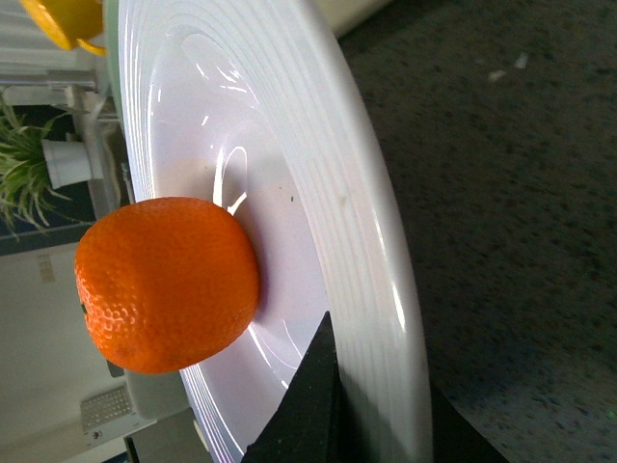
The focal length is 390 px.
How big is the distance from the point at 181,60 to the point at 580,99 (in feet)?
0.41

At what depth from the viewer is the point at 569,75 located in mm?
106

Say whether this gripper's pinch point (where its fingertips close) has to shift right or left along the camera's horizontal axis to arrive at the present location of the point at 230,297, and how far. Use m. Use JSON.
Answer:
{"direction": "left", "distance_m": 0.037}

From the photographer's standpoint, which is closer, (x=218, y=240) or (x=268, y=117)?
(x=268, y=117)

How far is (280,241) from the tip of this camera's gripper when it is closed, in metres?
0.05

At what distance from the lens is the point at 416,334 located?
0.06m

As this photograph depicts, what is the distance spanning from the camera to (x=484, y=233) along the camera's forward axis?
136 millimetres

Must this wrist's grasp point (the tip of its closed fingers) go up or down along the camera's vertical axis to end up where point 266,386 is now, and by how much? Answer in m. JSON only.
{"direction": "down", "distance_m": 0.044}

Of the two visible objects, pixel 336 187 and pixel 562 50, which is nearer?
pixel 336 187

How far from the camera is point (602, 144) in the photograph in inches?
4.04

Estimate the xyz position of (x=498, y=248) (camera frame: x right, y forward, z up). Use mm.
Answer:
(66, 132, -4)

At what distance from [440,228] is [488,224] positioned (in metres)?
0.02

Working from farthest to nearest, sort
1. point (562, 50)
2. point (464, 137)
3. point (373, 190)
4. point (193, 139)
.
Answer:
point (193, 139) > point (464, 137) > point (562, 50) > point (373, 190)

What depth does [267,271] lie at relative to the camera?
154mm

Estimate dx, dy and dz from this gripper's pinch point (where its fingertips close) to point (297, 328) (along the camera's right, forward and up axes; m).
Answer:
(-0.012, 0.044, -0.012)

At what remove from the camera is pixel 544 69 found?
4.37 inches

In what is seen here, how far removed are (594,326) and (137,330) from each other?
0.459 ft

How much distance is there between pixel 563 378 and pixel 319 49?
12.8 cm

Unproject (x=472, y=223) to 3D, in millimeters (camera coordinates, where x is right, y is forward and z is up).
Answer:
(59, 139, 5)

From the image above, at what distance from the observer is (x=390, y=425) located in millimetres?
60

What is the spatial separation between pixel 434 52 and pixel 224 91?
76 millimetres

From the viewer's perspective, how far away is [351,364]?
0.07 m

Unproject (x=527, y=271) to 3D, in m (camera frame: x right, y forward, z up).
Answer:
(0.072, 0.125, -0.012)

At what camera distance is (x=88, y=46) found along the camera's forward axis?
374 mm

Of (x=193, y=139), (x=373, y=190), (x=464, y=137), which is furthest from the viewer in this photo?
(x=193, y=139)

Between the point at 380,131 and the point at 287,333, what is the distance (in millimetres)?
92
